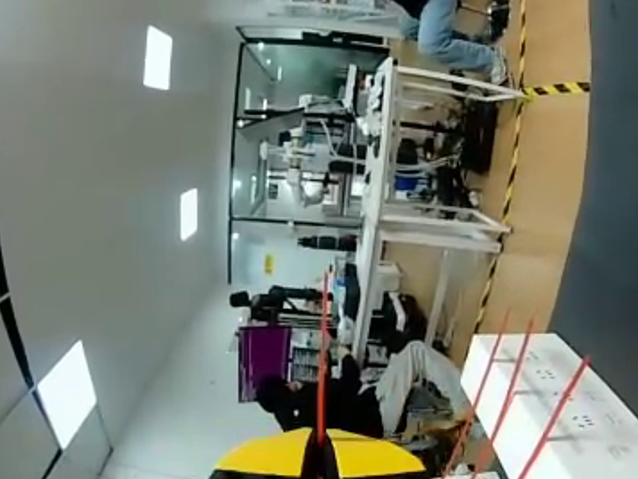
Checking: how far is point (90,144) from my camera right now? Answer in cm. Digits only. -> 228.2
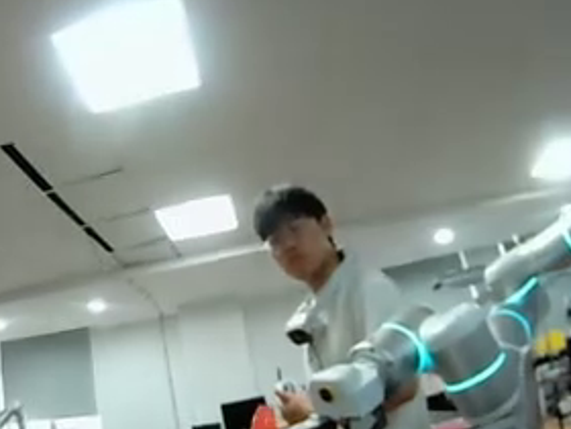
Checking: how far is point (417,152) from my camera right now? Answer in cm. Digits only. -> 329.7
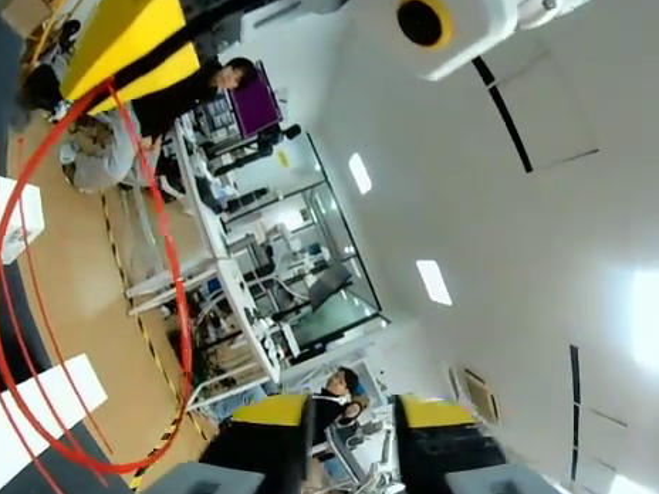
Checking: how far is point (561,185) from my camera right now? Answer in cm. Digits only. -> 130.0
